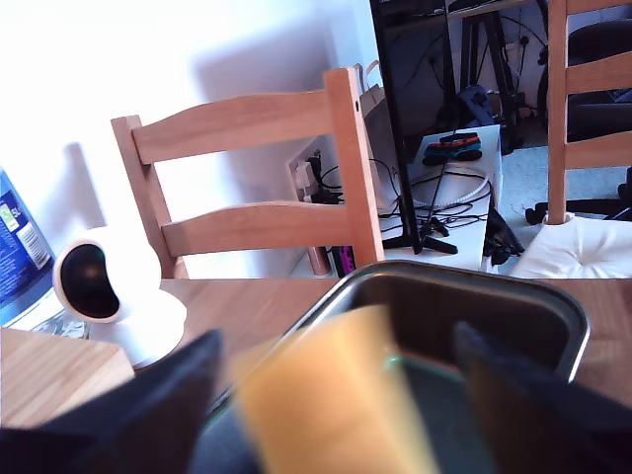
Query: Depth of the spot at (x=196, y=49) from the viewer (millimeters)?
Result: 876 mm
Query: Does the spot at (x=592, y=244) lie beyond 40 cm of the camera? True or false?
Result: true
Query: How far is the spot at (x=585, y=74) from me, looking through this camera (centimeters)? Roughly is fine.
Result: 74 cm
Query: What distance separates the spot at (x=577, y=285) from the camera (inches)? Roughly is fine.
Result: 14 in
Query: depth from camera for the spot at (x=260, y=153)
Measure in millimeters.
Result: 1029 mm
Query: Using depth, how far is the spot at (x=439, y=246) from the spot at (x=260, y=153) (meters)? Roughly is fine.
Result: 0.46 m
